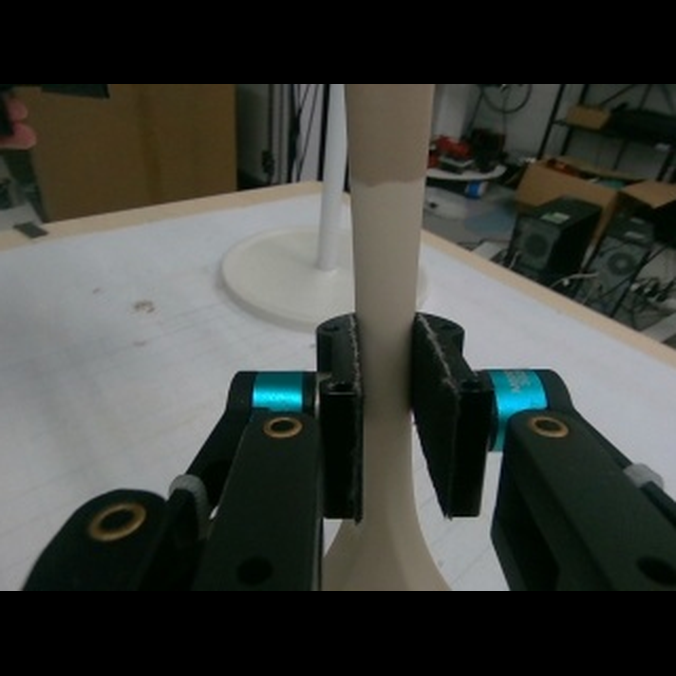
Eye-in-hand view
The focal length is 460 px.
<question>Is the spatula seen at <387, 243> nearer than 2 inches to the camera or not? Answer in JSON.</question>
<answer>{"answer": false}</answer>
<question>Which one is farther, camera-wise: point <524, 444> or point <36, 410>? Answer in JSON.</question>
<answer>{"answer": "point <36, 410>"}</answer>
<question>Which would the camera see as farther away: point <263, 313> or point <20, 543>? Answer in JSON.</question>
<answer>{"answer": "point <263, 313>"}</answer>
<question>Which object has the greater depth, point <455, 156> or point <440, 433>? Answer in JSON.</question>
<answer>{"answer": "point <455, 156>"}</answer>
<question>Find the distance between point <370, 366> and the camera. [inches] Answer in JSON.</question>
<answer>{"answer_in": 3.6}</answer>
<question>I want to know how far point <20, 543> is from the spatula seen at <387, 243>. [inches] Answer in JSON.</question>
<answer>{"answer_in": 9.9}</answer>
